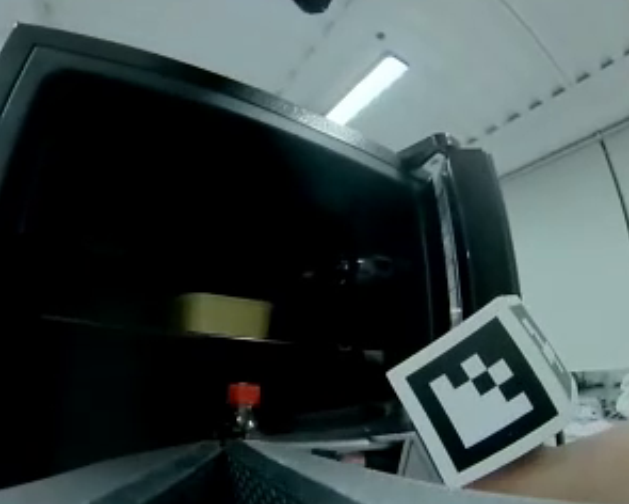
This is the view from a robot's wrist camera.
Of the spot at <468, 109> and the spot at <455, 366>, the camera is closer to the spot at <455, 366>.
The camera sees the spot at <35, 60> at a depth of 12.8 cm.
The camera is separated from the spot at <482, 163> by 29.4 cm.
